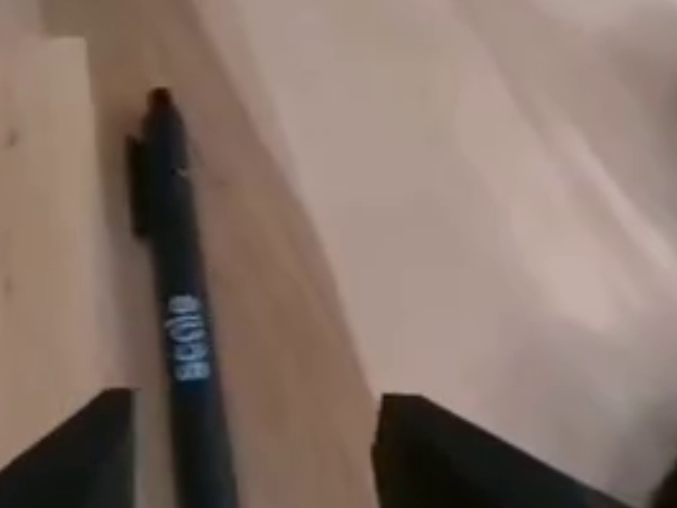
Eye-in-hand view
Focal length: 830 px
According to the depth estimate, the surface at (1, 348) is 0.142m from the camera.
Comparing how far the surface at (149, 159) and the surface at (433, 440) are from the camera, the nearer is the surface at (433, 440).
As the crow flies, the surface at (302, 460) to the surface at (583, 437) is 0.052m.
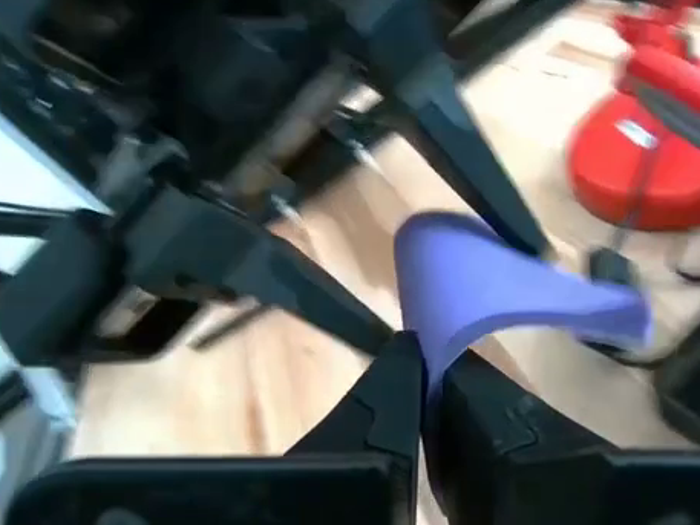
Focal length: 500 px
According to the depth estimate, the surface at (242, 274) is 0.139m from the camera.
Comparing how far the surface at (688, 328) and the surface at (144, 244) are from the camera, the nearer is the surface at (144, 244).
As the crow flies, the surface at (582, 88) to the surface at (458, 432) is 0.447m.
